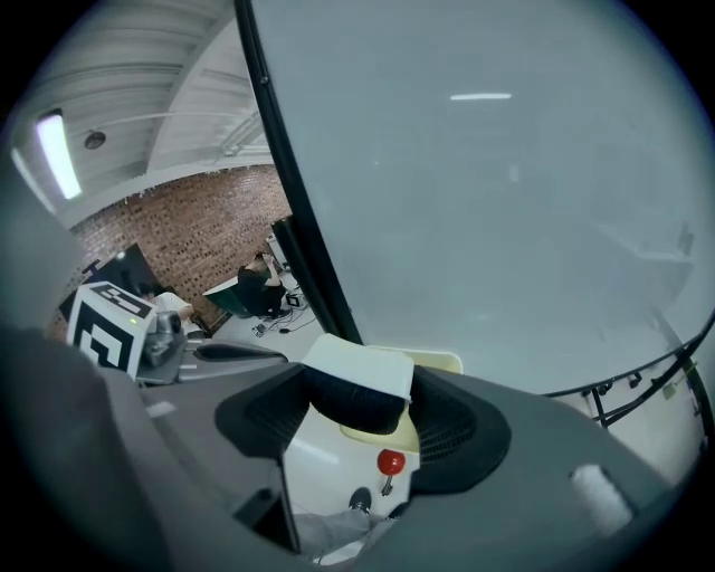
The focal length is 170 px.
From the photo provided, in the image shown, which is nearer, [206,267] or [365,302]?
[365,302]

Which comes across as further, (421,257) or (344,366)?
(421,257)

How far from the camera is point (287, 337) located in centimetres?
177.5

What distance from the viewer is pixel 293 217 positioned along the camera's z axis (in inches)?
5.09

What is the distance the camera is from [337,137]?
0.088 metres

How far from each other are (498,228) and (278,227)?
16.3 centimetres

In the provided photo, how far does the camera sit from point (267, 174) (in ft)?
10.724

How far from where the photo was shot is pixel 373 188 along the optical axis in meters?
0.102

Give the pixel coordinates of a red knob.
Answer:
(389,461)

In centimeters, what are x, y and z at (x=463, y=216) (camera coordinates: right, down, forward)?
(6.7, -4.3, 9.4)

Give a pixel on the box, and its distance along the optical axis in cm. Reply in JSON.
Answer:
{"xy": [439, 362], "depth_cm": 17.3}

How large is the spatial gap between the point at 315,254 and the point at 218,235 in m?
3.516

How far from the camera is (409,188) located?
96 millimetres

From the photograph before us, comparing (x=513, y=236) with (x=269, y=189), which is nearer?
(x=513, y=236)

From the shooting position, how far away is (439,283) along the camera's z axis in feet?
0.421

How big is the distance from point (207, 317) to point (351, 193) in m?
3.392

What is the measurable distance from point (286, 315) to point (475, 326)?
2.268 metres

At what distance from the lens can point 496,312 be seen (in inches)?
4.88

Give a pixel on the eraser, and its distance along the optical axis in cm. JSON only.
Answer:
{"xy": [354, 384], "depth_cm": 7.0}

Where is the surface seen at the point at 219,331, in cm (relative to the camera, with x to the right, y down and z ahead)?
(-234.1, 80.3, 229.7)
